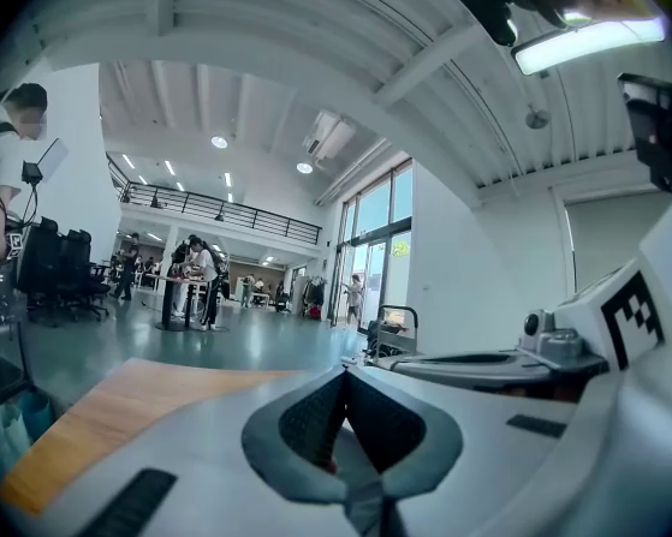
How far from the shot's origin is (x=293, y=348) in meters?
2.66

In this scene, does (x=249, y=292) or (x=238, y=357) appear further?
(x=249, y=292)

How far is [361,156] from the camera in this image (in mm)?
4354

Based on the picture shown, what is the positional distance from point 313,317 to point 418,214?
14.363 ft

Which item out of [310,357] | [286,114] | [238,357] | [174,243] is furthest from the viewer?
[174,243]

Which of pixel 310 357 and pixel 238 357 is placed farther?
pixel 310 357

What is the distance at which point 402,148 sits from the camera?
1534 mm

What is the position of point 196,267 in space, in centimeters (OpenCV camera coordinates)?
(-217.0, -3.5, 244.0)

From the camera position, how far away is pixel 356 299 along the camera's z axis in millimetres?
4718

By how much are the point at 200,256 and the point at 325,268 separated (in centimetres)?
402.6

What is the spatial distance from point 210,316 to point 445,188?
4484 mm

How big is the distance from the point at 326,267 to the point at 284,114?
4.61 metres

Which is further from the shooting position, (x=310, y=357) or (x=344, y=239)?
(x=344, y=239)

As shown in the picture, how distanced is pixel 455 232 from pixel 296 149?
5098mm

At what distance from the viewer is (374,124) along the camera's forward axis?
4.354 ft

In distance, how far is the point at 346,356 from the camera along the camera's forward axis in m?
2.63

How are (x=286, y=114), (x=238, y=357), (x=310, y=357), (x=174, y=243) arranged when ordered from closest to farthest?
(x=238, y=357) < (x=310, y=357) < (x=286, y=114) < (x=174, y=243)

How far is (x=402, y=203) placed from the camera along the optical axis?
3951 mm

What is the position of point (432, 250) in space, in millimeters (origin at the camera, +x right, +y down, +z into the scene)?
(1598, -311, 2787)

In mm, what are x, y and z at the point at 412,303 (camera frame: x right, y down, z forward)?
(1330, 601, 2939)

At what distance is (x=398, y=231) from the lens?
3.88 meters

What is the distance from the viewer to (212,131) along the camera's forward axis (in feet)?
13.90

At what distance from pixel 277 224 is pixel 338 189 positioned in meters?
2.38
